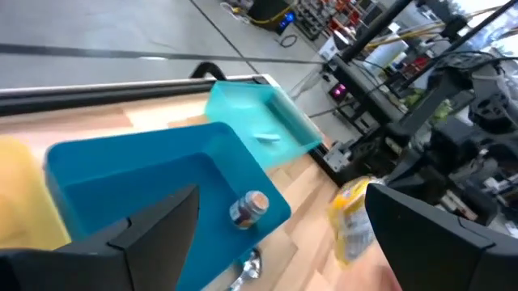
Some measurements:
In the camera image, is the blue bin @ (114, 174) up or down from the yellow tray @ (33, 229)? -> up
Would a person carrying the yellow tray @ (33, 229) over to the small cork-topped jar have to move it toward the right or the left side of the photo? -> right
The gripper should back off from the blue bin @ (114, 174); which way should it move sideways? -> right
hey, quick one: if someone slid the small cork-topped jar over to the yellow tray @ (33, 229), would it be getting closer to the camera or farther from it? -> closer
